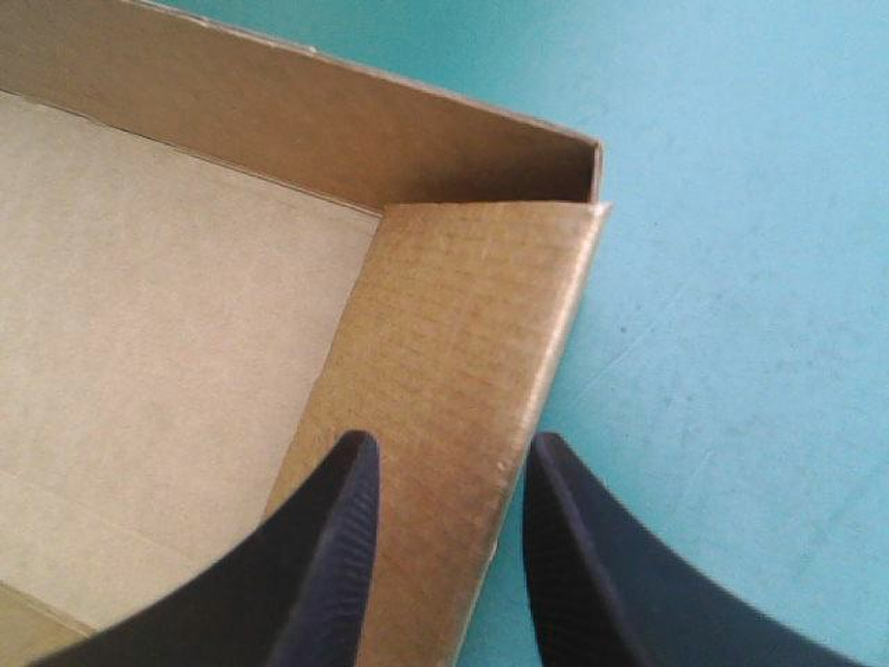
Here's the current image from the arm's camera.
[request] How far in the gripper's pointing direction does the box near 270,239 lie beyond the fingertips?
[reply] Moving straight along its axis, the tool tip reaches the level of the box near 270,239 after 6 in.
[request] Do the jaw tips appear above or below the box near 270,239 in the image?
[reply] In the image, the jaw tips are below the box near 270,239.
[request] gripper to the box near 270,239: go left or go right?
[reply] For alignment with the box near 270,239, the direction of travel is left.
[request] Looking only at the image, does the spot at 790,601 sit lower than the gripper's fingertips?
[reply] Yes.
